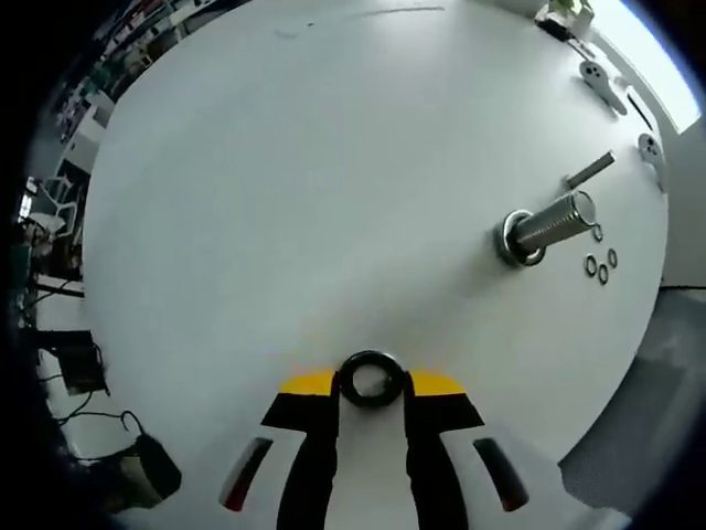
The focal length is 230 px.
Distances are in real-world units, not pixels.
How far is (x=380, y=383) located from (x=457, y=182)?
0.447 feet

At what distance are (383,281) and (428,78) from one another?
19.0 cm

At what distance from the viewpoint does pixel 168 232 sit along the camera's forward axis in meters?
0.143

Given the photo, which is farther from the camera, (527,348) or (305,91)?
(305,91)

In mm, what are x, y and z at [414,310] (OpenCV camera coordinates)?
(26, 23, 131)

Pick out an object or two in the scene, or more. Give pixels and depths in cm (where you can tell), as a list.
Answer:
- threaded stud (541, 226): 9.1 cm
- washer (370, 379): 12.6 cm
- white table (287, 188): 14.3 cm
- thin bolt (590, 169)

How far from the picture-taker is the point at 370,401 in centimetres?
12.1

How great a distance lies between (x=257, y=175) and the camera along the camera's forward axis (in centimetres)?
14.6

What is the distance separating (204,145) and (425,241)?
0.210m

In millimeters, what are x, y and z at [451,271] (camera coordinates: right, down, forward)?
(50, 1, 133)

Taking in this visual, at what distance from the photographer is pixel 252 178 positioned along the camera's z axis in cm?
14.6

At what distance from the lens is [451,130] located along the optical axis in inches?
5.81

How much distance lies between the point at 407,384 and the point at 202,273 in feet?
0.493

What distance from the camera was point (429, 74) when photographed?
0.159 meters

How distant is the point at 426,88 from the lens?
0.155 meters

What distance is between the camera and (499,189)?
140 mm

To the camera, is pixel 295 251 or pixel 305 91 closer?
pixel 295 251
